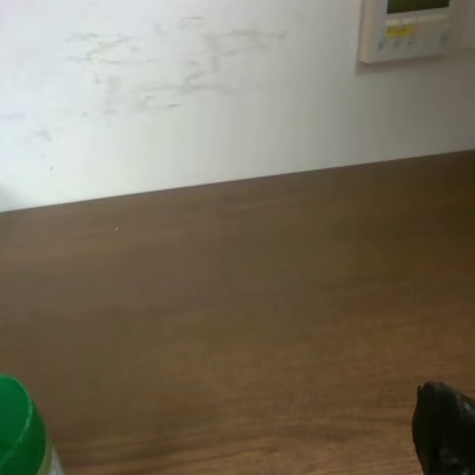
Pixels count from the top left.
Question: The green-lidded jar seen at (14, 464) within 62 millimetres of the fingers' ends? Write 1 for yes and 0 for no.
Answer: 0

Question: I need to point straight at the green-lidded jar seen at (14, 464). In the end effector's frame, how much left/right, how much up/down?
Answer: left 73 millimetres, down 94 millimetres

